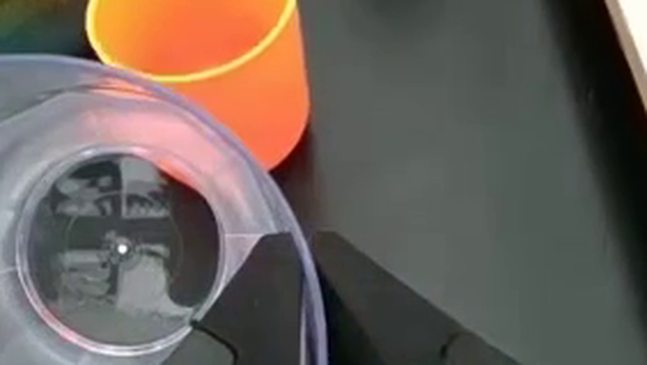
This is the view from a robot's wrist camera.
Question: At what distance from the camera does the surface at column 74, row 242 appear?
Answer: 15.6cm

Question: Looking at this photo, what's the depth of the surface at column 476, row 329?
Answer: 30.7cm

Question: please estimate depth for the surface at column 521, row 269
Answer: 31.9cm

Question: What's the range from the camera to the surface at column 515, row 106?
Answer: 35.9cm

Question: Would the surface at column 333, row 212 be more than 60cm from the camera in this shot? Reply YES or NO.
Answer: NO

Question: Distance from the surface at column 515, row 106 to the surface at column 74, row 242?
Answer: 25.2cm

